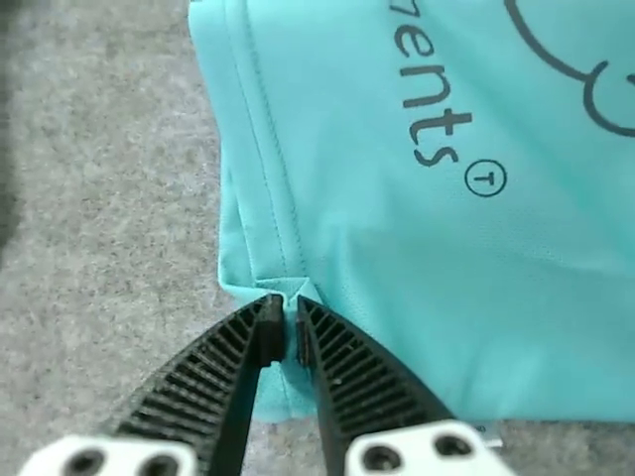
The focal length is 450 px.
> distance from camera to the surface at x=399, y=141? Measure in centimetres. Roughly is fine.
14 cm.
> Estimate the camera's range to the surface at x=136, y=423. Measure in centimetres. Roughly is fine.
Around 8 cm.
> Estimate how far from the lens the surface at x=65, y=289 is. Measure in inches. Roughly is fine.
Roughly 7 in.
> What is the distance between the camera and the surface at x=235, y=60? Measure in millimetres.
149 mm or so.
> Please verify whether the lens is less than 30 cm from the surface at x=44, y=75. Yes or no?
Yes.
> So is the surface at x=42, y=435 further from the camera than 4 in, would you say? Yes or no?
Yes.
